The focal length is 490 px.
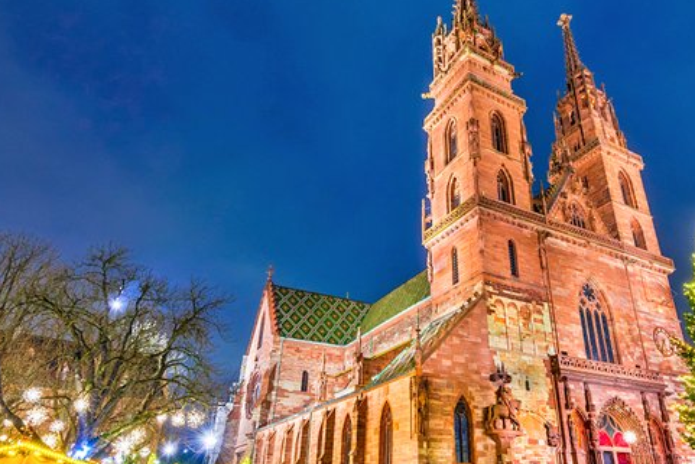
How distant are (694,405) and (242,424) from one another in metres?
34.2

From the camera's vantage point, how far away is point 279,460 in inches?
1234

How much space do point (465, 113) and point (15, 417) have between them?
25723 mm

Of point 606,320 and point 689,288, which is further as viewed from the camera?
point 606,320

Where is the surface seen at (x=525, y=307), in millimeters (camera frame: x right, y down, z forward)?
(8735, 3661, 22685)

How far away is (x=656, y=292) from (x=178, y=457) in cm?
6236

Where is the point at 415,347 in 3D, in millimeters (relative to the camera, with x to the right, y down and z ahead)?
(3045, 5027, 20812)

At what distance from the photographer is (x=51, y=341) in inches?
955

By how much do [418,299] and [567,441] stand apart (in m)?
14.7

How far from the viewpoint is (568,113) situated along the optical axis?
37.1 meters

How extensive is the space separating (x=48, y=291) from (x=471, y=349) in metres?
17.4

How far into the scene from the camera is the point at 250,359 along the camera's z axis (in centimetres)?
4580

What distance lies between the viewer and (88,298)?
21632 millimetres

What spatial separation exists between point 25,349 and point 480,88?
89.9 ft

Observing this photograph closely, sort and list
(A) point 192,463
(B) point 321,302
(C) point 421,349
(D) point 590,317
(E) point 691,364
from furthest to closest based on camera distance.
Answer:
(A) point 192,463
(B) point 321,302
(D) point 590,317
(C) point 421,349
(E) point 691,364

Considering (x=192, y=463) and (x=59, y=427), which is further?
(x=192, y=463)

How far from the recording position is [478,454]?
1832 centimetres

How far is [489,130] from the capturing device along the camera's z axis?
95.3 ft

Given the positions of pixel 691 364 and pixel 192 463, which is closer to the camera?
pixel 691 364

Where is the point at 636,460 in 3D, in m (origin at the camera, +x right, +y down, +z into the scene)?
(13.67, 10.79, 20.94)

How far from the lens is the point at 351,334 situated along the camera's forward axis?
41.9 m

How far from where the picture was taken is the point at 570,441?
64.6ft

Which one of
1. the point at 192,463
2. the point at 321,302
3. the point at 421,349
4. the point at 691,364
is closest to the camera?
the point at 691,364
